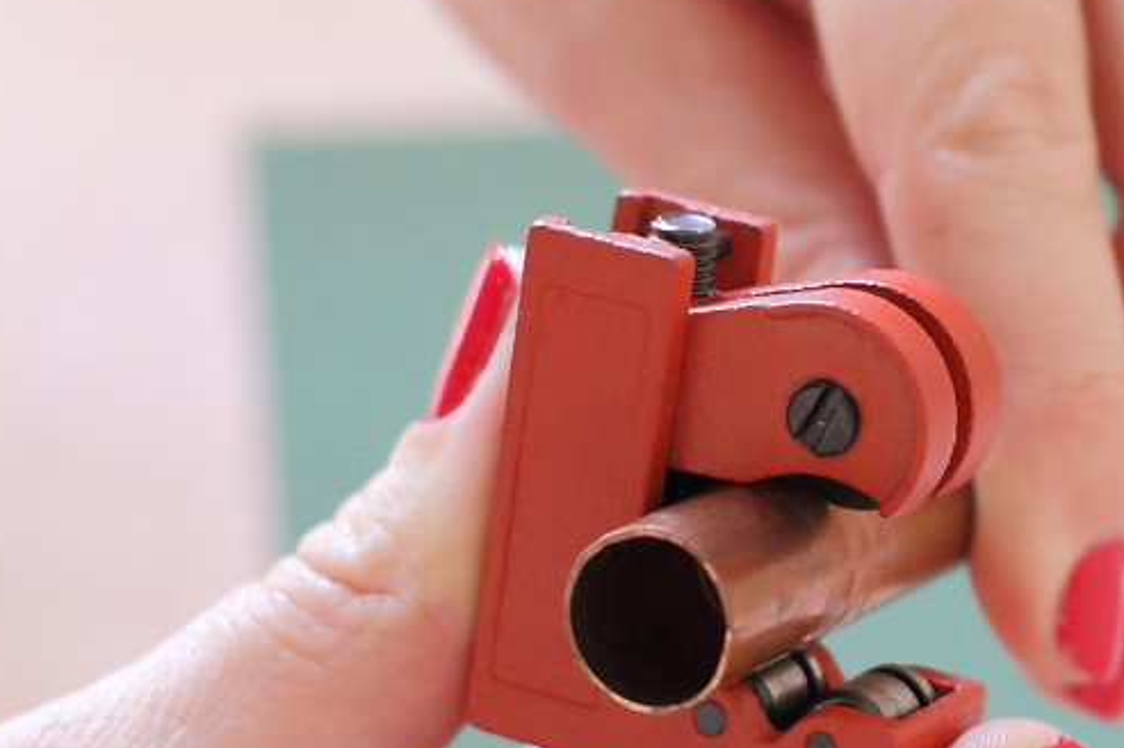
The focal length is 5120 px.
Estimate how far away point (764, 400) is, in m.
0.466
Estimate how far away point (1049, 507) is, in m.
0.543
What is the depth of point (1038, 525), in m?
0.542
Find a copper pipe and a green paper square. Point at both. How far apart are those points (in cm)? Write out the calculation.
Copper pipe: pixel (746, 584), depth ~ 45.9 cm
Green paper square: pixel (352, 413), depth ~ 70.6 cm
Difference in the image plane ~ 6.5 cm
Depth difference = 70.6 - 45.9 = 24.7 cm
Total distance = sqrt(difference in the image plane**2 + depth difference**2) = sqrt(6.5**2 + 24.7**2) = 25.5 cm
